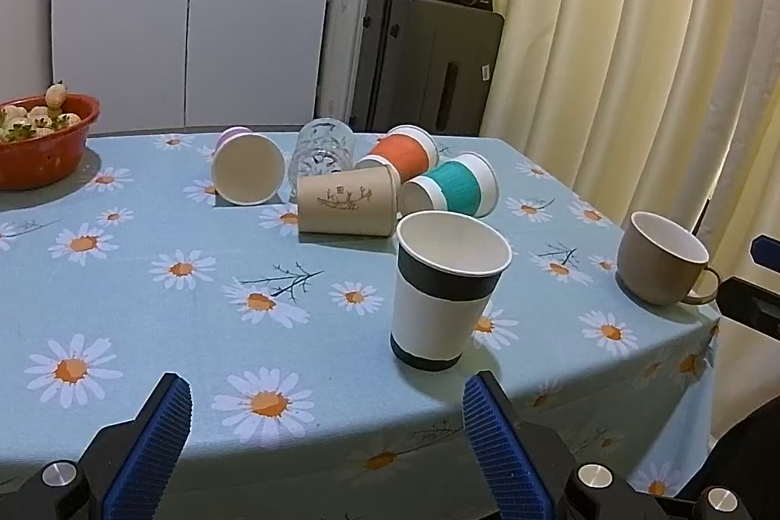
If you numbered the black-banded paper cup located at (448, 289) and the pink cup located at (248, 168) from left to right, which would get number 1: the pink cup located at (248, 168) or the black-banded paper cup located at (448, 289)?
The pink cup

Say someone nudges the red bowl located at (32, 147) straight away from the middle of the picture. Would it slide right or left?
Left

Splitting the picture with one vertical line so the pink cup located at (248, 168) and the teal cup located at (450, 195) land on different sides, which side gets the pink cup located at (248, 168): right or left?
Left

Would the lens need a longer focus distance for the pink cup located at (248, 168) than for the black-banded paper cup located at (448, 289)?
Yes

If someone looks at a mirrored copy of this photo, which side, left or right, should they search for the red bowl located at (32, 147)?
Right

